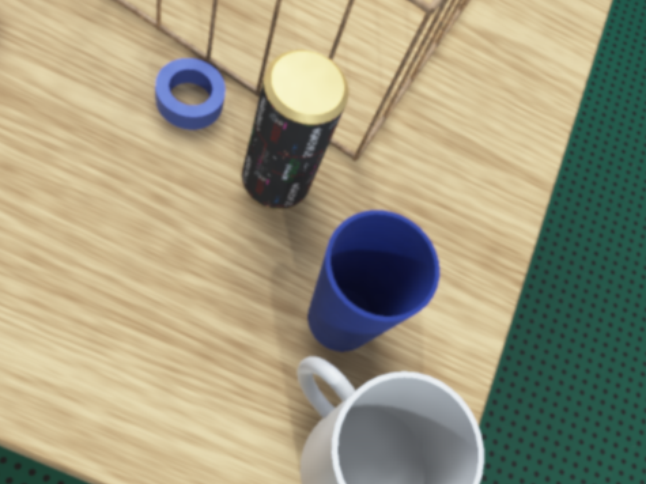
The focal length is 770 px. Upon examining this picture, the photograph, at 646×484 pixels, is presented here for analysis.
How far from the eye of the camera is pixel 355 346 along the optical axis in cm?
53.4

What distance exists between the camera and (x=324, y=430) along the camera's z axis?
1.533 ft

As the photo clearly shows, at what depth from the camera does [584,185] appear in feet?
5.527

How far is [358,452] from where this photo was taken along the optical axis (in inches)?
20.78

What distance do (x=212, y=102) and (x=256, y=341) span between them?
184 millimetres

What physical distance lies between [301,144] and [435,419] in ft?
0.648

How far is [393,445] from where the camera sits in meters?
0.534

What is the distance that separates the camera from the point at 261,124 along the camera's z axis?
500 mm

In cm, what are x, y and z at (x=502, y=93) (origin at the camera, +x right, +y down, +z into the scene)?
(16.0, -13.2, 67.8)

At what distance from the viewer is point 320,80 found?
48.0 centimetres

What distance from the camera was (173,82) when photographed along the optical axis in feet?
1.977

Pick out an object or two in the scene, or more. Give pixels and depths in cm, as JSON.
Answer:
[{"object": "mug", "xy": [388, 454], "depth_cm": 53.1}]

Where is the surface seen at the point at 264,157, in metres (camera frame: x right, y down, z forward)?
(-0.039, -0.057, 0.524)
